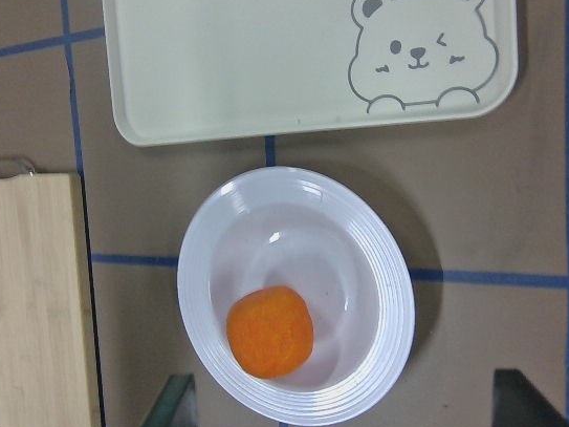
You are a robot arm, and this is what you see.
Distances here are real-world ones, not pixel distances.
Let me check the distance from the spot at (49,166) to the spot at (466,45).
=> 46.7 cm
is the spot at (466,45) behind the spot at (189,3) depth-wise
Reply YES or NO.
=> NO
Distance of the spot at (189,3) relative to the spot at (35,15)?
=> 21.5 cm
Distance between the spot at (553,147) and the spot at (168,251) please
=> 36.7 cm
In this photo, does the spot at (553,147) lie less than 80 cm from the point the shot was taken from? Reply YES or NO.
=> YES
What depth would a depth sensor at the camera report for the spot at (168,251)?
=> 51.2 cm
